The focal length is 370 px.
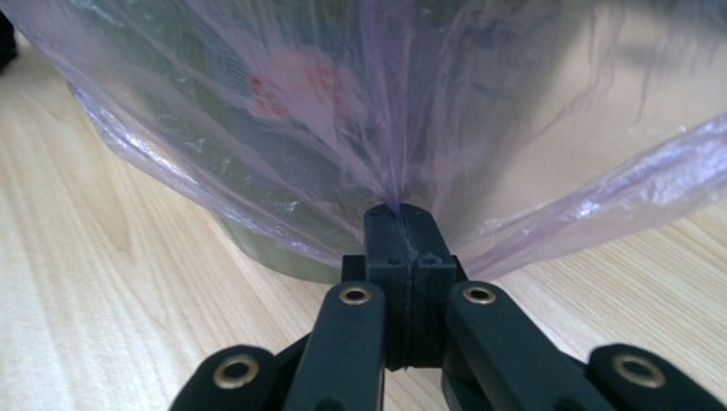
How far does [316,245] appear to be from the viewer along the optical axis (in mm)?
141

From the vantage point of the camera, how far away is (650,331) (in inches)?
6.19

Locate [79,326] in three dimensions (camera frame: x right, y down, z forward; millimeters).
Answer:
(-122, 52, 160)

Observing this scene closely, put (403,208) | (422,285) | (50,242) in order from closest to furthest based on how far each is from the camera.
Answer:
(422,285), (403,208), (50,242)

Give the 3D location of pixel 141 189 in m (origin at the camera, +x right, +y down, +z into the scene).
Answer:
(-0.127, -0.009, 0.212)

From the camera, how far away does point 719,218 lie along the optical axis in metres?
0.196

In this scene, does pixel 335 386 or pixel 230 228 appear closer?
pixel 335 386

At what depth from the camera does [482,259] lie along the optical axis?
16.8 centimetres

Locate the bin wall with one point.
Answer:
(264, 249)

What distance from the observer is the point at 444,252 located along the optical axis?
0.265 ft

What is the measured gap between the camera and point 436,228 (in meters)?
0.092

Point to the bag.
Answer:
[300, 110]

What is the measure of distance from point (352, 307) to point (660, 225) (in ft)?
0.663

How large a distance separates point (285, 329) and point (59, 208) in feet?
0.496

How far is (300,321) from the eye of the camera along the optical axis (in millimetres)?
161

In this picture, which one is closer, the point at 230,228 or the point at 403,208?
the point at 403,208

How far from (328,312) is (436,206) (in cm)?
6.8

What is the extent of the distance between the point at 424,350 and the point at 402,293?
1.4 centimetres

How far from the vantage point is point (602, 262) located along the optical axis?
0.588ft
